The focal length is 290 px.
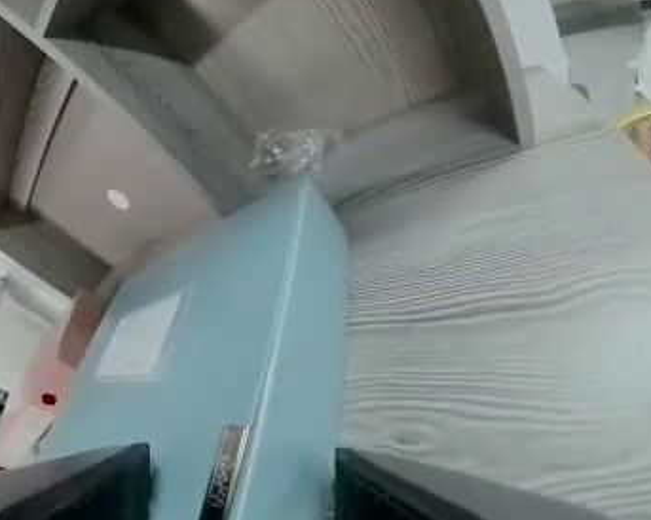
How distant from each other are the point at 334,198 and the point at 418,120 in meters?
0.114

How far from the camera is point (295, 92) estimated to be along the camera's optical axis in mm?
293

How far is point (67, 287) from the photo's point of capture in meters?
0.530

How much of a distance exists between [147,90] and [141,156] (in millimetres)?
199

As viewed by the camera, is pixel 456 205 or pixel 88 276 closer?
pixel 456 205

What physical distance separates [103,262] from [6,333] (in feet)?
2.074

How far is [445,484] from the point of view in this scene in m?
0.058

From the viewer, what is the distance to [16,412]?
0.812 feet

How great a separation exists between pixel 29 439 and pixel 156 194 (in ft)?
1.558

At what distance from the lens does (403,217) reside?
20.5cm

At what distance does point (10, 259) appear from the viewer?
1.371ft

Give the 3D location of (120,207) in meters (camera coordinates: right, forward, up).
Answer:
(-0.381, 0.458, 0.116)

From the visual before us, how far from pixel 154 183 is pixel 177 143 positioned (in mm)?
229

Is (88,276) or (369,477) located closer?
(369,477)

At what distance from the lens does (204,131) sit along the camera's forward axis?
0.261 meters

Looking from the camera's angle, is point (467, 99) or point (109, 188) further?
point (109, 188)

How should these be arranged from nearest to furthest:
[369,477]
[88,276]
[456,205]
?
[369,477] → [456,205] → [88,276]

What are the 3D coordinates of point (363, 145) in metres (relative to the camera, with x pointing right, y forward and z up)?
(0.040, 0.287, 0.112)

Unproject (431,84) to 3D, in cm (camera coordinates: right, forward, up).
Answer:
(11.1, 27.6, 17.2)

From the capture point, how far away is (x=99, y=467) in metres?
0.046

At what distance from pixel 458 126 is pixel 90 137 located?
47.7 cm

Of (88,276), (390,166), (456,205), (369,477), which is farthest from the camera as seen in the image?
(88,276)

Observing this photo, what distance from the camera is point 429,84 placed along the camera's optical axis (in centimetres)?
27.6
